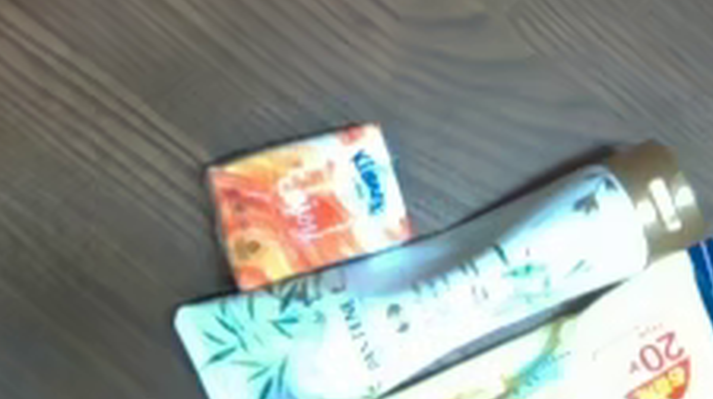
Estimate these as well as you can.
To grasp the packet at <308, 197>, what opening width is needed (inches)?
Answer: The packet at <308, 197>: about 2 in.
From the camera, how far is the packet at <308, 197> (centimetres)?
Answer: Around 42 cm.
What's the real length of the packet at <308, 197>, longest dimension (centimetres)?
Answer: That's around 7 cm.
